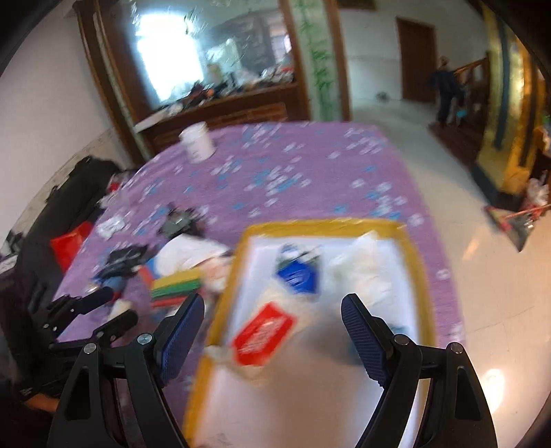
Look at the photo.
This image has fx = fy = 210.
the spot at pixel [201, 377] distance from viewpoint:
17.7cm
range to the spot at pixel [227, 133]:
68.9cm
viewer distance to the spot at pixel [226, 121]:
114.1cm
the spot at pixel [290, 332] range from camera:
20.7cm
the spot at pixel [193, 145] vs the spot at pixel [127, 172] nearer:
the spot at pixel [193, 145]
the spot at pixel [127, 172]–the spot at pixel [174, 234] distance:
125.2cm
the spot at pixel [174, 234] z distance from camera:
31.9cm
